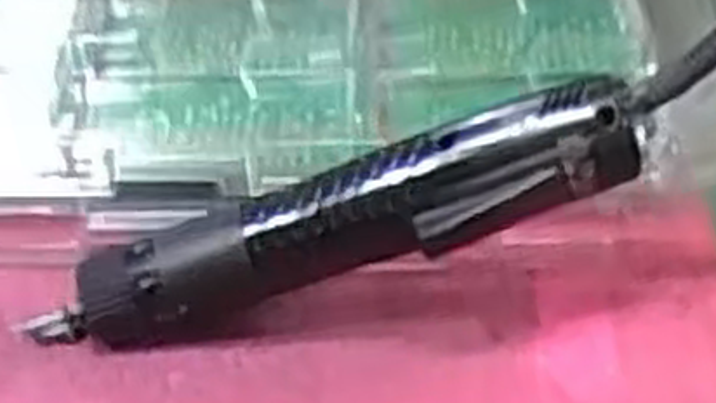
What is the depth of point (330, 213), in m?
0.47
